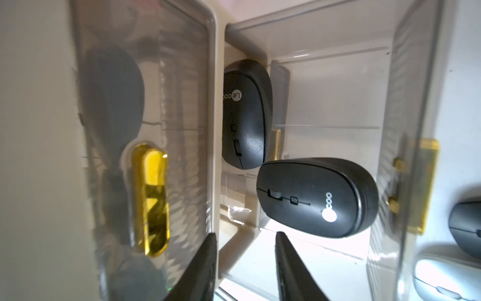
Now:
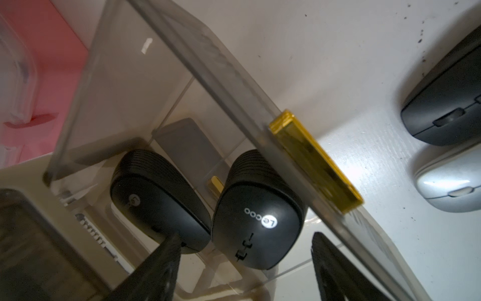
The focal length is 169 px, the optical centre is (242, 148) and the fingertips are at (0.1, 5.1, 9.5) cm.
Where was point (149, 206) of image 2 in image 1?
[243, 108]
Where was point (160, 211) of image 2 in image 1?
[246, 119]
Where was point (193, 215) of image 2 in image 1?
[265, 145]
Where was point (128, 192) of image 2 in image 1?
[237, 86]
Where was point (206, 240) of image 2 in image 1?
[255, 165]
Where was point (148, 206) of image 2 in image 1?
[242, 108]
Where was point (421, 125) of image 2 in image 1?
[465, 225]
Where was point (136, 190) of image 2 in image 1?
[243, 90]
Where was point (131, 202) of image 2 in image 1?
[233, 95]
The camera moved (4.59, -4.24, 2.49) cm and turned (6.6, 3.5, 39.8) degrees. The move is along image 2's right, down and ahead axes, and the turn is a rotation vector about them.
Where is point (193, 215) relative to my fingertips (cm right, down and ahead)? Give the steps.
Same point in image 1: (265, 145)
Lens distortion: small, but non-square pixels can throw off triangulation
Depth by eye ≈ 13.1 cm
Right of the camera ≈ -3.8 cm
Down from the camera ≈ 4.8 cm
From the fingertips = (right, down, depth) - fingertips = (-3.8, 4.8, 13.1) - (0.1, 5.1, 9.5) = (-3.9, -0.3, 3.6) cm
Would closing now pinch that exact spot? no
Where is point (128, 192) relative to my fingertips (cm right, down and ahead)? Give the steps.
Same point in image 1: (237, 86)
Lens distortion: small
Corrected for the turn = (237, 86) rotated by (-6.6, -3.5, -39.8) degrees = (196, 126)
Shift in x = 196 - 128 = 68 px
Pixels from centre = 196 - 242 = -46 px
Depth = (focal length * move right - pixels from centre * move ahead) / shift = (169 * 4.59 - (-46) * 2.49) / 68 = (775.71 - (-114.54)) / 68 = 890.25 / 68 = 13.1 cm
Right of the camera ≈ -8.9 cm
Down from the camera ≈ 3.2 cm
From the fingertips = (right, down, depth) - fingertips = (-8.9, 3.2, 13.1) - (0.1, 5.1, 9.5) = (-9.0, -1.9, 3.6) cm
Would closing now pinch that exact spot? no
